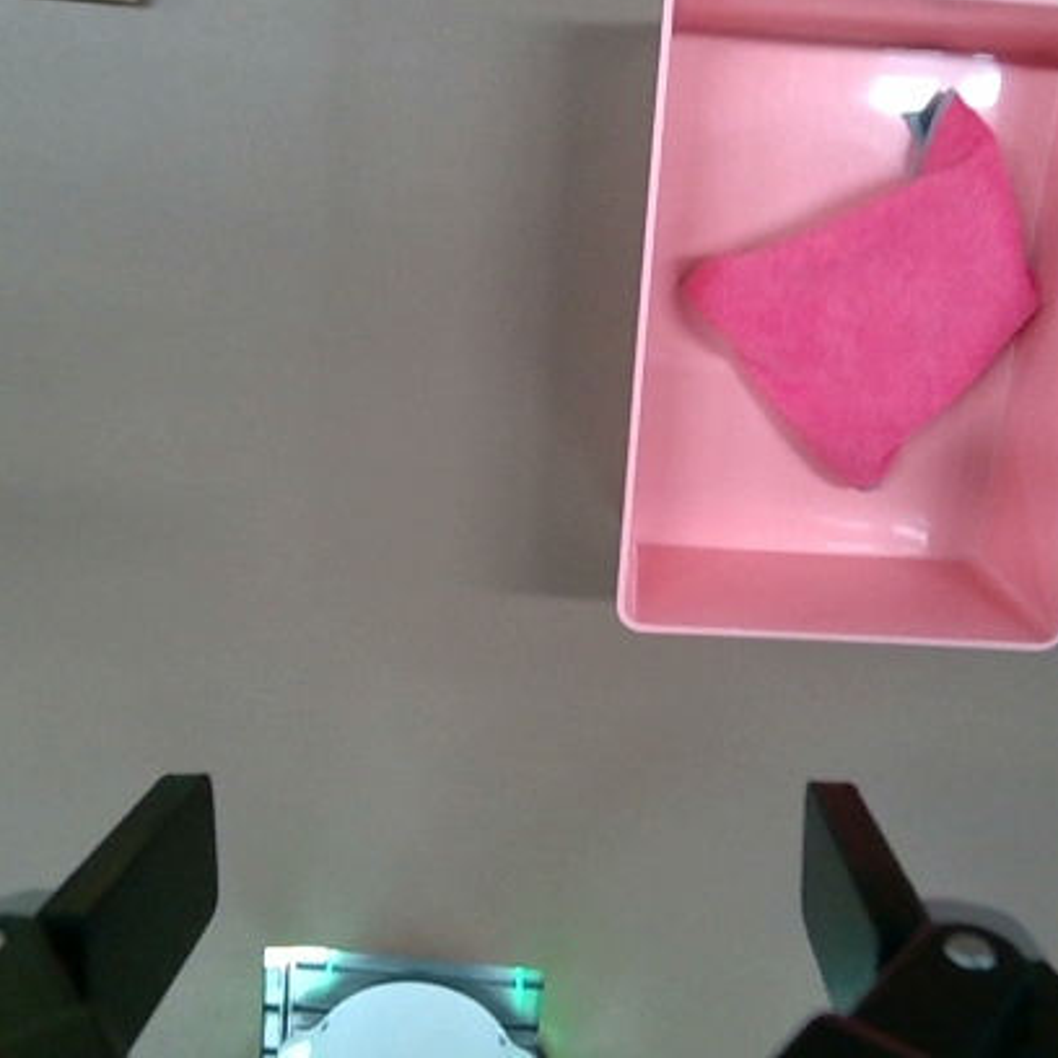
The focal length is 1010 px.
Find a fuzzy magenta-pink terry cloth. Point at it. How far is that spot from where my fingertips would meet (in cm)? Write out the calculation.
Where the fingertips would meet: pixel (518, 805), depth ≈ 16.4 cm
Fuzzy magenta-pink terry cloth: pixel (869, 317), depth ≈ 55.6 cm
Ahead = object depth − fingertip depth = 55.6 − 16.4 = 39.2 cm
Right of the fingertips ≈ 16.9 cm
Down from the fingertips ≈ -12.7 cm
Total distance = √(ahead² + right² + down²) = √(39.2² + 16.9² + (-12.7)²) = 44.5 cm
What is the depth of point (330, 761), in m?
0.653
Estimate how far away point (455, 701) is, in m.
0.642
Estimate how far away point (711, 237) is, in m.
0.573
